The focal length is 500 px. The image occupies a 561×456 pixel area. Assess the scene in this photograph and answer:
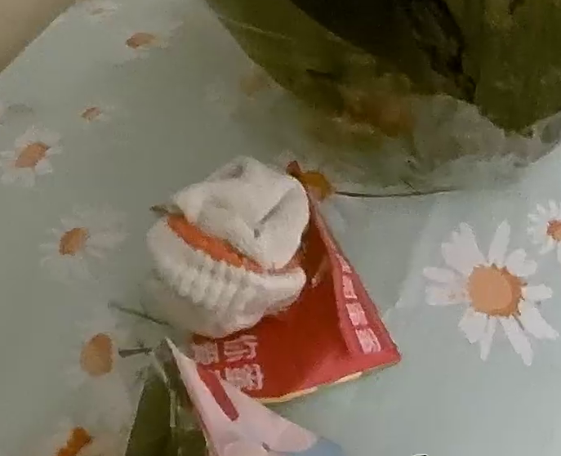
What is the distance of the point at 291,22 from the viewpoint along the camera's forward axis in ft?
0.585

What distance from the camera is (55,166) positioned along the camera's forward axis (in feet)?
1.019

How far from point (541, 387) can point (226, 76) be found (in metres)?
0.264

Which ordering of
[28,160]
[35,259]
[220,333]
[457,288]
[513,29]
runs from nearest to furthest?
1. [513,29]
2. [220,333]
3. [457,288]
4. [35,259]
5. [28,160]

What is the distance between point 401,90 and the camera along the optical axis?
18.2 centimetres

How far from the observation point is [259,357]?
19.9cm

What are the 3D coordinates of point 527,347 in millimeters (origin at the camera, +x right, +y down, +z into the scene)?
(107, 45, 193)

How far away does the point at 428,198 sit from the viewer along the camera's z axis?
0.245 m

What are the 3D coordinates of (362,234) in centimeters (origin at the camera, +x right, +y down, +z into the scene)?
(3.9, 0.2, 23.8)

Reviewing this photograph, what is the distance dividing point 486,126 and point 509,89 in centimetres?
2.2

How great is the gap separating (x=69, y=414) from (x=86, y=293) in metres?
0.065

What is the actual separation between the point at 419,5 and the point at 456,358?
0.136 meters

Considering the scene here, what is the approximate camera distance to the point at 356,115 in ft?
0.700

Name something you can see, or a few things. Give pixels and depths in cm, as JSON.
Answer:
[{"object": "red wrapper", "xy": [315, 339], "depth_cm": 19.4}]

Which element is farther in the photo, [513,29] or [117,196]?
[117,196]

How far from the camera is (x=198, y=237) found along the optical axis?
17.1 centimetres

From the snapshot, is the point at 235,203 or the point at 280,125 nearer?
the point at 235,203

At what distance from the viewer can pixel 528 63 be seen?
15.5 cm
